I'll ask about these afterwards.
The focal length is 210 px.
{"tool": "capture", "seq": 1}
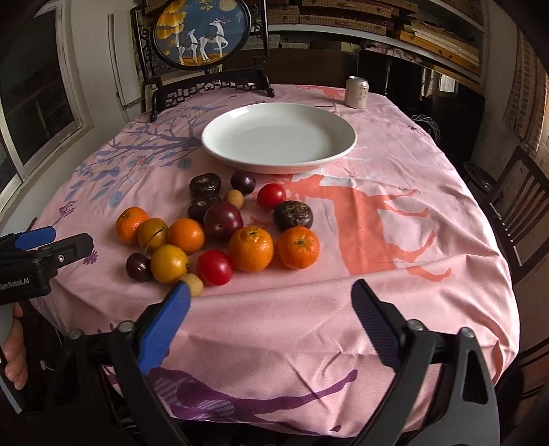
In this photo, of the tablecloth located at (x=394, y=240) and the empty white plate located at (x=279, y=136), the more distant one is the empty white plate.
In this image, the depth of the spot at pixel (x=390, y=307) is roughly 3 inches.
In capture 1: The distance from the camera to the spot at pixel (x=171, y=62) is 17 inches.
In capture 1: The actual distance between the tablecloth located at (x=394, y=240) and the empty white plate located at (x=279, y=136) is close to 10 inches.
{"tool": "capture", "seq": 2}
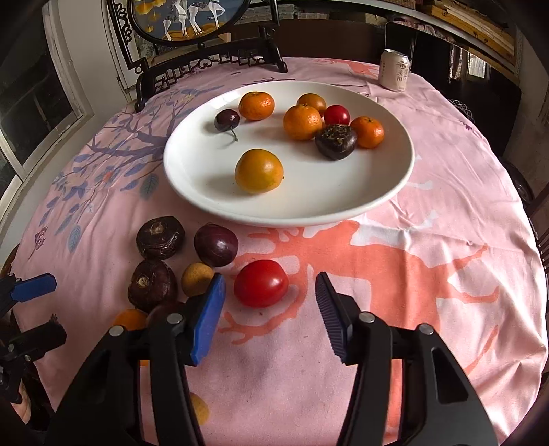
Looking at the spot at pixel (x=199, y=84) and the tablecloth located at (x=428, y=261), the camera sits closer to the tablecloth located at (x=428, y=261).
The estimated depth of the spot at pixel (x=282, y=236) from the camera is 6 inches.
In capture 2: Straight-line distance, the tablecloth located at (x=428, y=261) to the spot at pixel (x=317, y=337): 4 inches.
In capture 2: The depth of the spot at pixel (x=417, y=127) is 9 inches.
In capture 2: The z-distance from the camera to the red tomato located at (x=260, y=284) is 5 inches.
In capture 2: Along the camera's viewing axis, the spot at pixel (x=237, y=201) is 7 inches out.
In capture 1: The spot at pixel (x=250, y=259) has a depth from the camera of 7 inches.
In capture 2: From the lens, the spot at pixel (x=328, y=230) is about 6 inches away.
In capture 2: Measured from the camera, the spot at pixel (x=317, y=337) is 4 inches away.
